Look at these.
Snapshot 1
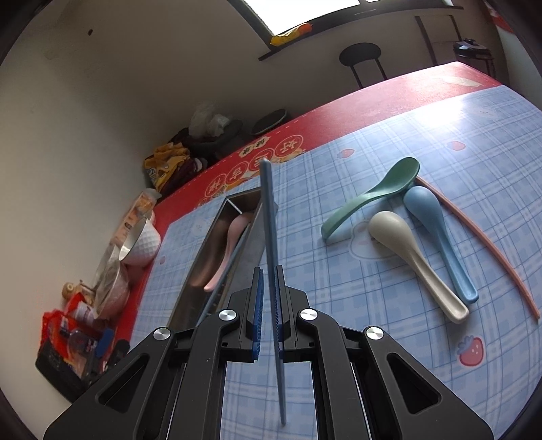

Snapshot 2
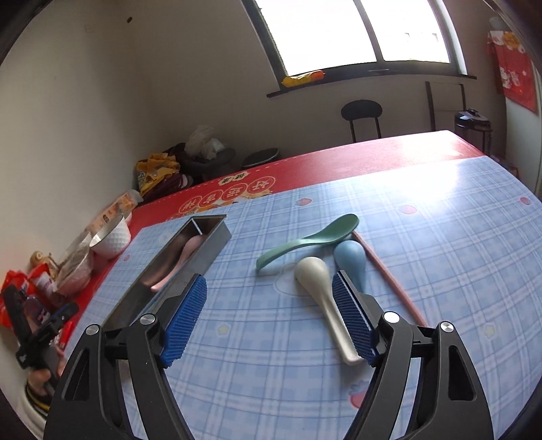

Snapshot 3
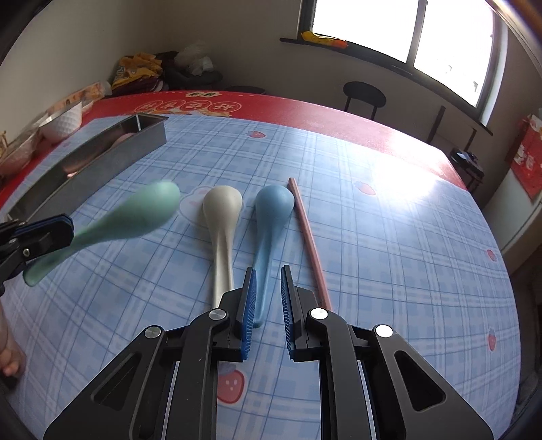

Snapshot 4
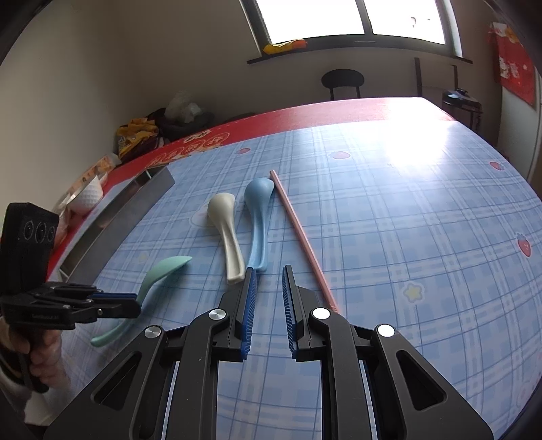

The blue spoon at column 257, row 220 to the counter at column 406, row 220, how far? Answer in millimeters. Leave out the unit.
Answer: 143
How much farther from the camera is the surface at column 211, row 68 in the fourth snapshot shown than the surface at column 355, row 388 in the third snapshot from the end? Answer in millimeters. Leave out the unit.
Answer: 866
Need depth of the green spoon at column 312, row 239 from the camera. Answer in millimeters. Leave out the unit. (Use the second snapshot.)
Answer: 264
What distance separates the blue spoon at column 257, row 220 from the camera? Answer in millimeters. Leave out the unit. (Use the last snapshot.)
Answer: 206
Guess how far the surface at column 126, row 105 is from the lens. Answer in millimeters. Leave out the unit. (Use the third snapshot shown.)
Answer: 428
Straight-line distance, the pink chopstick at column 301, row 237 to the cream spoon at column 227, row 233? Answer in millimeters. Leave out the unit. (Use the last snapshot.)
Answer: 74
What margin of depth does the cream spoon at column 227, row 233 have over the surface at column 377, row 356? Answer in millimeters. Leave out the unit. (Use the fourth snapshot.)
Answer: 148
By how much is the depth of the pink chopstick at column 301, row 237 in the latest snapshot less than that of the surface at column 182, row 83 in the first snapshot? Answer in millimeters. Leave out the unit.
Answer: 815
